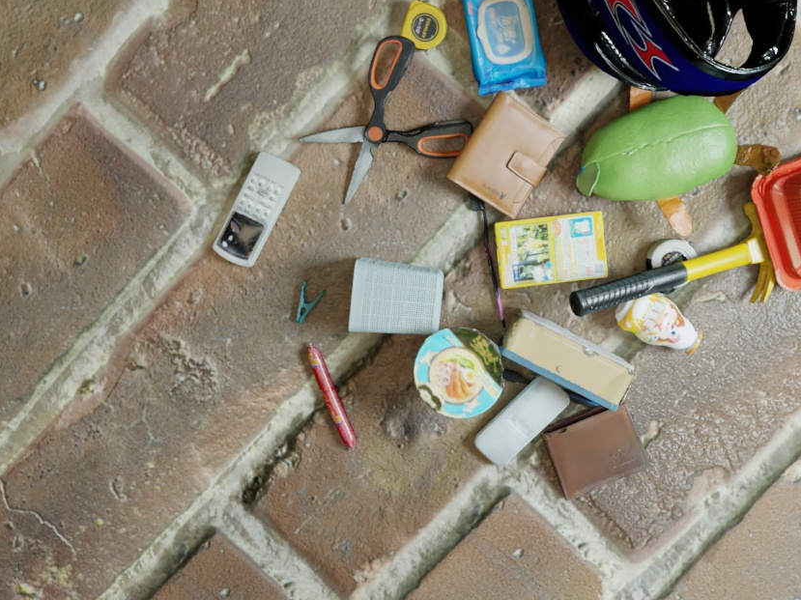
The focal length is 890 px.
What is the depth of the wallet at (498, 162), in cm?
113.1
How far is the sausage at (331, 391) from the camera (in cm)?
116.8
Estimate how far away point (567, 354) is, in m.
1.099
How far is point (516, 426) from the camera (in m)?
1.150
